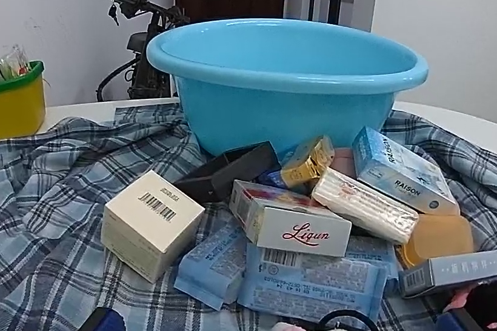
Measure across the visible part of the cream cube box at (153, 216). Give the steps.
Actual size ≈ 6.4 cm
Opposite edges: (120, 260), (176, 187)
Size in the image = √((176 − 120)² + (260 − 187)²) = 92 px
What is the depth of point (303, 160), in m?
0.283
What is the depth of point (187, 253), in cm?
27.0
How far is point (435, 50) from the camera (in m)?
1.563
